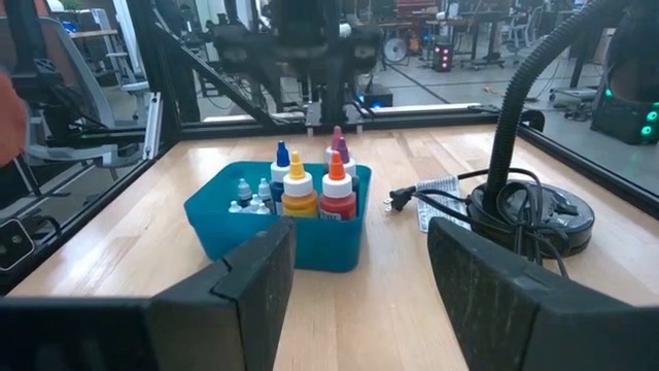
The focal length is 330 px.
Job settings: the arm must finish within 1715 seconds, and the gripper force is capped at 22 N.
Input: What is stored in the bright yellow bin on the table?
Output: The bin is teal rather than yellow, and it holds squeeze bottles.
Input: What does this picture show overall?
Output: A gripper's two dark fingers point toward a wooden table holding a teal bin of squeeze bottles and a round black base with a flexible neck and a coiled cord, with a workshop or office behind.
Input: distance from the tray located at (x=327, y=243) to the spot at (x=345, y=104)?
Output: Somewhere around 50.9 centimetres.
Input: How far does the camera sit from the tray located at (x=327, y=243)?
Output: It's 30.1 centimetres away.
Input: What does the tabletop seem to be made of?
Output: It seems to be made of light-coloured wood.
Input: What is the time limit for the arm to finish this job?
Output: 1715 seconds
